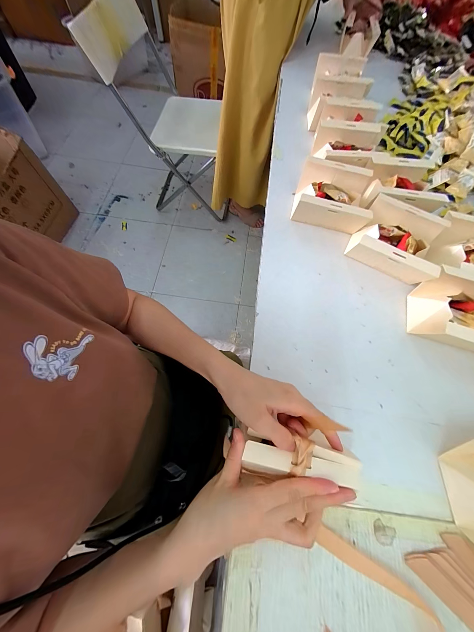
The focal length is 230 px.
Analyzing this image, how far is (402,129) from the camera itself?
54.8cm

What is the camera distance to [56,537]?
0.714ft

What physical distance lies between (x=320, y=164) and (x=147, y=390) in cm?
50.6

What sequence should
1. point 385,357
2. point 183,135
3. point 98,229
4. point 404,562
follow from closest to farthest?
point 404,562
point 385,357
point 183,135
point 98,229

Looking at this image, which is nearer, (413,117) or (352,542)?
(352,542)

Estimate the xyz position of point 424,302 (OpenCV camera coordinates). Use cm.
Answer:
(30.4, -2.3, 37.7)

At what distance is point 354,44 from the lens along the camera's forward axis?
68.3cm

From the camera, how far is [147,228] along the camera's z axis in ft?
4.180

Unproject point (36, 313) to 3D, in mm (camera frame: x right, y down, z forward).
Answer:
(-188, -3, 214)

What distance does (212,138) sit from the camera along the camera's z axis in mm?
1040

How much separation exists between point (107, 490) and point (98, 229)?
1.324 metres

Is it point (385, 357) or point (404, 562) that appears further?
point (385, 357)

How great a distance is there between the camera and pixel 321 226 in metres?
0.455

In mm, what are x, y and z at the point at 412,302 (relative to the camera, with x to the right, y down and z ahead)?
(300, -24, 397)

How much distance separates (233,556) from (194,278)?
1.057 m

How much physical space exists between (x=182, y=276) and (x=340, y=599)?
1132 mm

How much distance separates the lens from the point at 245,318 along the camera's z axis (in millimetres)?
1133

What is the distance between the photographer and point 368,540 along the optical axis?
29.0 cm

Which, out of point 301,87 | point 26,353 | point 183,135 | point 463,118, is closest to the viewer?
point 26,353

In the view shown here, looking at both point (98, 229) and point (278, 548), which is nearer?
point (278, 548)

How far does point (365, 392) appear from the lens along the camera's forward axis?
35.2 centimetres

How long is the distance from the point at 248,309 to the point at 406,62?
39.70 inches

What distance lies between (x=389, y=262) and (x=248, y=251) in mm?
954
